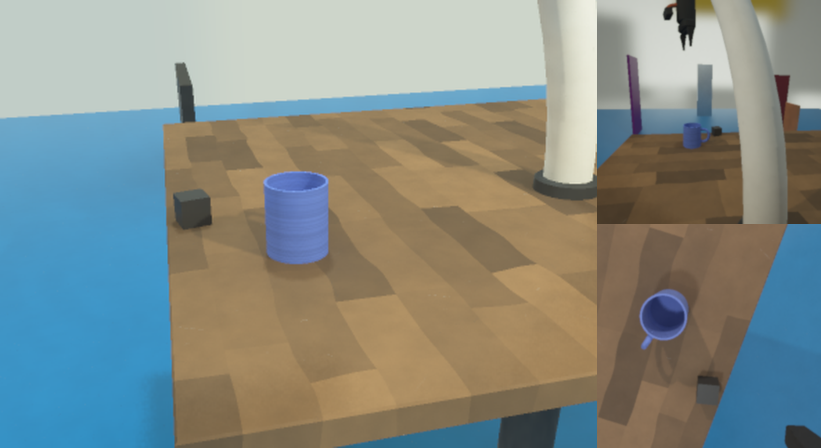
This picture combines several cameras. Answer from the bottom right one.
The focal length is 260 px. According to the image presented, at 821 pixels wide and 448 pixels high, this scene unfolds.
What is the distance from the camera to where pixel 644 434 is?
531 millimetres

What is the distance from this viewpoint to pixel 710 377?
504mm

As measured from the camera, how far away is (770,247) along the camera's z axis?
17.90 inches

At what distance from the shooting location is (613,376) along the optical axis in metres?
0.50

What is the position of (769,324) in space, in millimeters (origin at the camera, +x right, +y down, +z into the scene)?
(258, -53, 1201)

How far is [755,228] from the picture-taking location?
17.55 inches

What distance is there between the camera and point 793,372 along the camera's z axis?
1263mm

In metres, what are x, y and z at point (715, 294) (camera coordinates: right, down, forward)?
(0.010, -0.074, 0.469)

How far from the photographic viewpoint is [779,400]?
1294mm

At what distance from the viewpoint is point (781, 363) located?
1.25 m

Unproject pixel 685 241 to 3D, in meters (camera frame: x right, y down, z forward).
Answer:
(-0.041, -0.162, 0.443)

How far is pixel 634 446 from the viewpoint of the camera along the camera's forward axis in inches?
21.14
